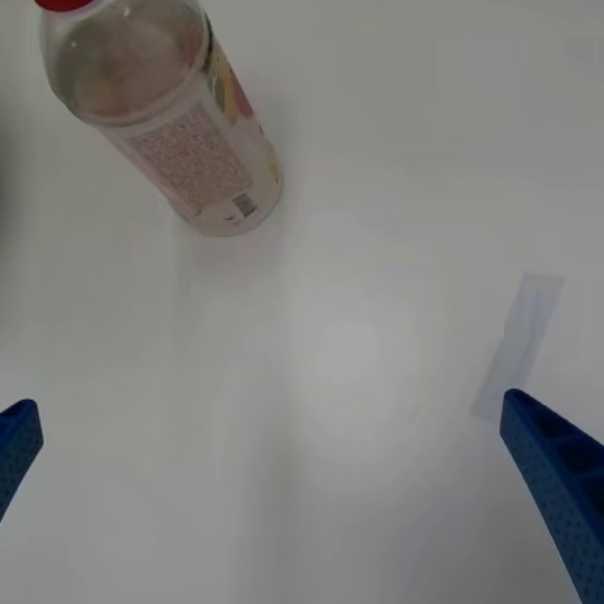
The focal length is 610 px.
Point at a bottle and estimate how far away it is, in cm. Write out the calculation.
Position in the image: (142, 58)
Edges: (79, 118), (197, 0)
Apparent span = sqrt((197 - 79)^2 + (118 - 0)^2) = 167 px
True span ≈ 6.5 cm
Distance from the camera = focal length * true span / apparent span = 610 * 6.5 / 167 = 23.7 cm
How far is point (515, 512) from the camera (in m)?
0.298
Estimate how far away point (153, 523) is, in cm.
33.3
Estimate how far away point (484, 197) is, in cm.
34.5
